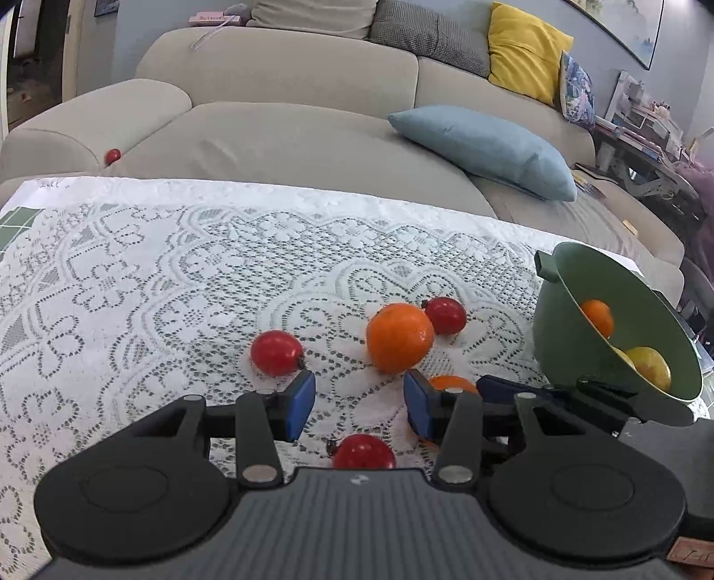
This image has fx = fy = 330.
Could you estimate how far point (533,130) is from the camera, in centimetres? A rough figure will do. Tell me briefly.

From where the picture was taken, point (533,130) is about 111cm away.

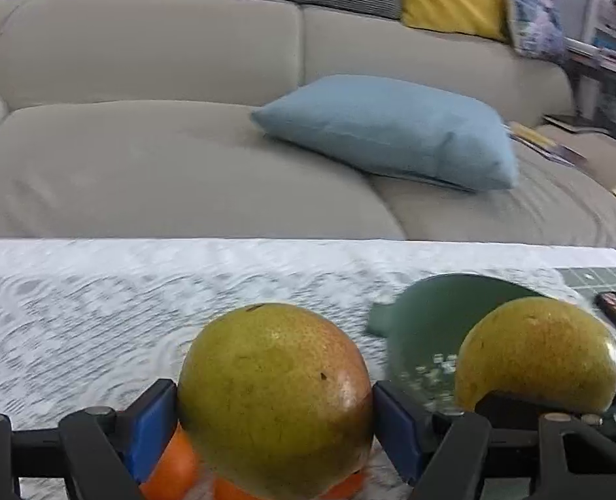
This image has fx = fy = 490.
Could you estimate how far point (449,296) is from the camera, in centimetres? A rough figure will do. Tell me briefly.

From where the picture was taken, point (449,296) is about 39cm away.

